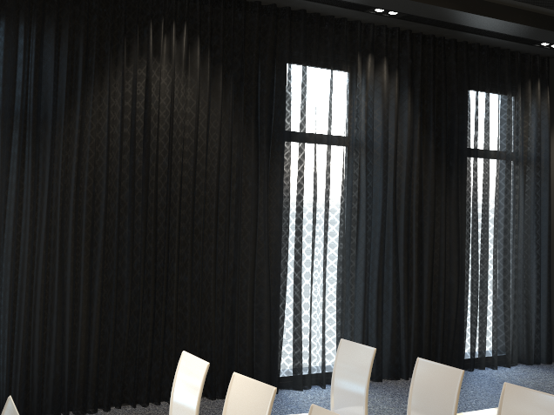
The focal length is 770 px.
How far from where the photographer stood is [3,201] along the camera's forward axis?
230 inches

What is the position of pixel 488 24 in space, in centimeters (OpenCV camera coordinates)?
(207, -180, 739)

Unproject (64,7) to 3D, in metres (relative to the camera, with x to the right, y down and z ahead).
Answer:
(-1.64, -1.56, 6.09)

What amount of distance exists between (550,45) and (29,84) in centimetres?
539

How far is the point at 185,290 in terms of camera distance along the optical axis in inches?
256

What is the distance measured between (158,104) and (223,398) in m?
2.51

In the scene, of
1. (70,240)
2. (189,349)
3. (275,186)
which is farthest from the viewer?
(275,186)

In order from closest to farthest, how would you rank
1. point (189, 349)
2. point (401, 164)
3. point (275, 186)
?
point (189, 349) < point (275, 186) < point (401, 164)

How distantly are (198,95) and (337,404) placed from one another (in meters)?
3.13

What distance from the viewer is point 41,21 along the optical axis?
5.97 metres

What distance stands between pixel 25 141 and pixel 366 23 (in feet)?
11.0

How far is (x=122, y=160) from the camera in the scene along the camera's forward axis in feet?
20.9

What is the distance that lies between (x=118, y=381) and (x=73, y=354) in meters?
0.40

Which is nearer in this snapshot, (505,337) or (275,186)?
(275,186)

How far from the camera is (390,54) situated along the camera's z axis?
7.53m

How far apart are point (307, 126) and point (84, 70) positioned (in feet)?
6.79

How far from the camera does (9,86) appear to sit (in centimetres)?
588

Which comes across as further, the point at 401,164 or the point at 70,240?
the point at 401,164

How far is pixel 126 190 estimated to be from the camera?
20.6ft

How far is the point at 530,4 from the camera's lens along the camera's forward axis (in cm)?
717

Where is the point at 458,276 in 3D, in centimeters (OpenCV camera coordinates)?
(185, 70, 778)

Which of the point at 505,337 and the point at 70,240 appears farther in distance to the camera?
the point at 505,337

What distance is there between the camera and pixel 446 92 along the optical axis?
778cm
